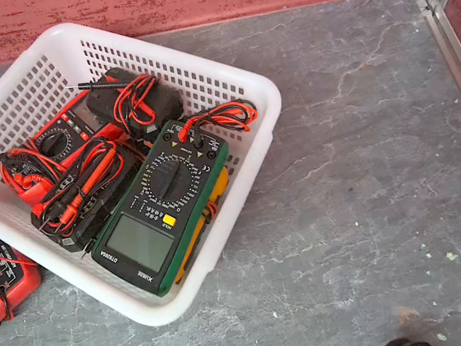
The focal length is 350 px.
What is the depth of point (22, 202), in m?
0.48
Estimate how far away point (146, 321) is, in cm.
28.7
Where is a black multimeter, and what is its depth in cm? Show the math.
Position in the image: (147, 234)
Opposite edges: (126, 280), (197, 131)
Apparent size = √((197 - 126)² + (280 - 131)²) = 165 px
True size ≈ 16.1 cm
Distance from the camera = focal length · true size / apparent size = 350 · 16.1 / 165 = 34.2 cm
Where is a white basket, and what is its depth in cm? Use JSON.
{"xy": [72, 53], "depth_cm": 49.6}
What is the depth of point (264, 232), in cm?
41.4
